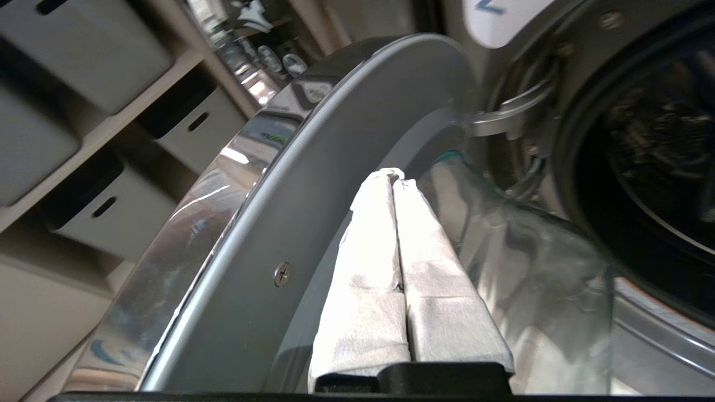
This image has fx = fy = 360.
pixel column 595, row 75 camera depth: 23.8 centimetres
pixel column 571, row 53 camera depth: 23.5 centimetres
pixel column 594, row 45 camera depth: 22.2 centimetres
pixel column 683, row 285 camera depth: 43.5 centimetres
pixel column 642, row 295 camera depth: 47.6 centimetres
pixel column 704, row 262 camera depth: 44.1 centimetres
